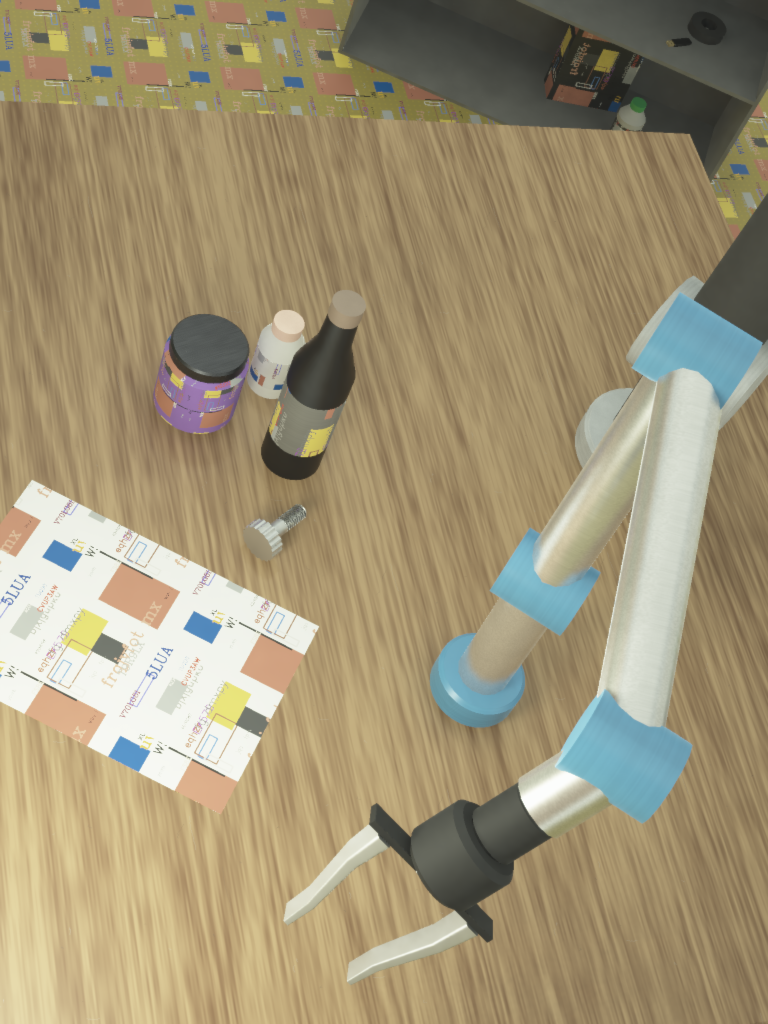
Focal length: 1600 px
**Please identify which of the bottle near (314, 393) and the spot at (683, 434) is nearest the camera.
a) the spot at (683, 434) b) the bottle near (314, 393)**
a

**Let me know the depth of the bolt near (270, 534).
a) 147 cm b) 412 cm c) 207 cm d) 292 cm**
a

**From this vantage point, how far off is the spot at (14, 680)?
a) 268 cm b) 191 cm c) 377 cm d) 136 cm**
d

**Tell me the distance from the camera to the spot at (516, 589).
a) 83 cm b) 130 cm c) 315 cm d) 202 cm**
b

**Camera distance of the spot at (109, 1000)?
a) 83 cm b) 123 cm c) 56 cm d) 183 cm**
b

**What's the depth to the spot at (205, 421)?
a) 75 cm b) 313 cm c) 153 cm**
c

